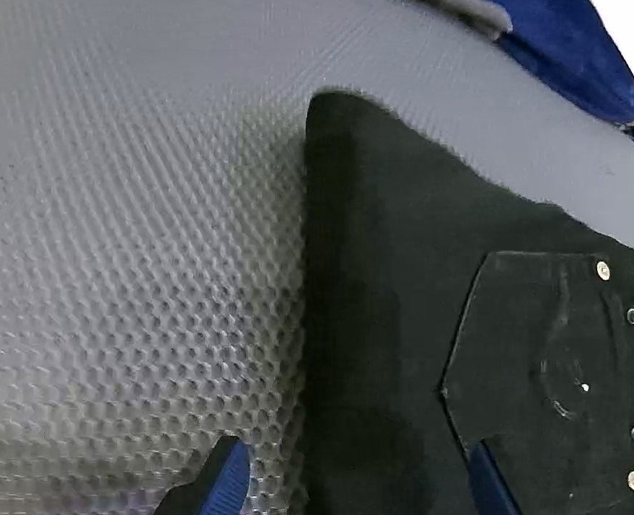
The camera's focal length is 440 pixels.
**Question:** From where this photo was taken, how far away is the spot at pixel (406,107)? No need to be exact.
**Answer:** 26 cm or so.

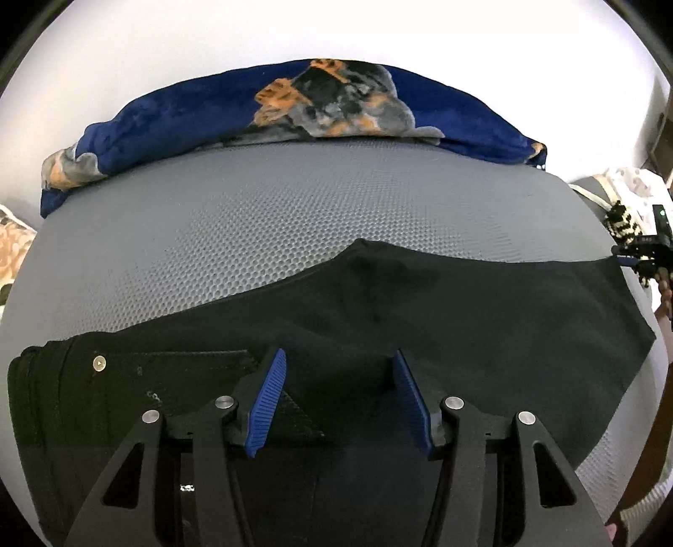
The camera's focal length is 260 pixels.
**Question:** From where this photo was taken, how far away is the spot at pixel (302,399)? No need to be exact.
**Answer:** 13 cm or so.

